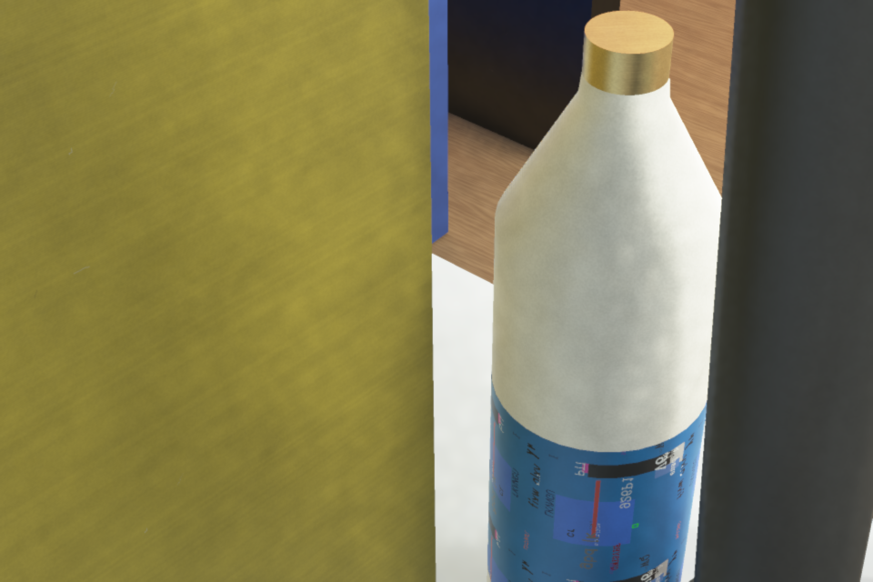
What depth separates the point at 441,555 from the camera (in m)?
0.712

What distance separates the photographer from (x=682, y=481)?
0.581 metres

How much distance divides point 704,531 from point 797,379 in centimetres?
9.2

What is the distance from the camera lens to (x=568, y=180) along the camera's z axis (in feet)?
1.643

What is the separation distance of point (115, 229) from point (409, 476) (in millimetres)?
207

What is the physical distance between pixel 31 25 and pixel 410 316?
0.674 ft

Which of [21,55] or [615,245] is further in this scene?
[615,245]

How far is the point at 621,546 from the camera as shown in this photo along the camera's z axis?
1.919 ft

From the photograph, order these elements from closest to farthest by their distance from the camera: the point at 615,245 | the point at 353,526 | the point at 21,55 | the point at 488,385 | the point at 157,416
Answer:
the point at 21,55 < the point at 157,416 < the point at 615,245 < the point at 353,526 < the point at 488,385

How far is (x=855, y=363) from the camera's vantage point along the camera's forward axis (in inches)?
14.90

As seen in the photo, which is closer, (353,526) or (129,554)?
(129,554)

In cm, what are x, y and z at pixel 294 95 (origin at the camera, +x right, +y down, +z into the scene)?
(-4.2, -5.7, 42.1)

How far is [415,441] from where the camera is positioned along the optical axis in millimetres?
555

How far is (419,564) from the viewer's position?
1.971 feet

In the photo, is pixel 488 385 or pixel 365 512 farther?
pixel 488 385

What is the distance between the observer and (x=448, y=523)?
72.8 centimetres

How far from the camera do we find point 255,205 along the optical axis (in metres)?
0.430

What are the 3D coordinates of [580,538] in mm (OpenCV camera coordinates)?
(58, 100, 582)

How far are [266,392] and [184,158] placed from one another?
103mm

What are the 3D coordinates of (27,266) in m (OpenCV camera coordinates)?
(-0.107, -0.006, 0.377)

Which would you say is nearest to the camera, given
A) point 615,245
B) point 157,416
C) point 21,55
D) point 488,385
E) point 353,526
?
point 21,55

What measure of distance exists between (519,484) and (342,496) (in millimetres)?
83

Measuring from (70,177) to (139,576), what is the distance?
0.154 m
